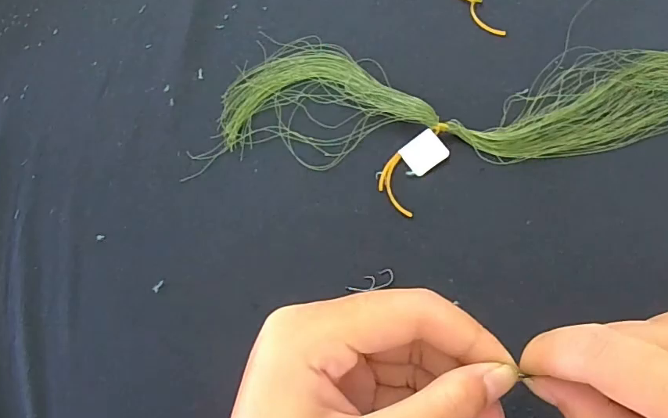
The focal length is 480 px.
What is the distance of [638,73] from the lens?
23.0 cm

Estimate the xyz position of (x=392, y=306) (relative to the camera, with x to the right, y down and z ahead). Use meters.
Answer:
(0.016, 0.027, 0.132)

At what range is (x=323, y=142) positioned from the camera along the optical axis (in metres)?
0.256

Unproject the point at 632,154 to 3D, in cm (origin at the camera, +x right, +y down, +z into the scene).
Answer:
(14.9, -3.3, 21.1)

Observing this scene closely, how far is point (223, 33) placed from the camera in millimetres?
327

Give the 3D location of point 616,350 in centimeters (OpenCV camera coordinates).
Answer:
(6.9, 3.5, 10.1)

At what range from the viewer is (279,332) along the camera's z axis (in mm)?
130

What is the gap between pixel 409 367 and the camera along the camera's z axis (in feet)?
0.497

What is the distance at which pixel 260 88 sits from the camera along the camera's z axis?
28.6 centimetres

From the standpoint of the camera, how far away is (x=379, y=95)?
0.842ft

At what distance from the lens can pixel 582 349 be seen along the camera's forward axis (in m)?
0.108

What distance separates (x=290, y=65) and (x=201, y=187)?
3.53 inches

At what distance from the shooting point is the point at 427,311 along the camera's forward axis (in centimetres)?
13.4
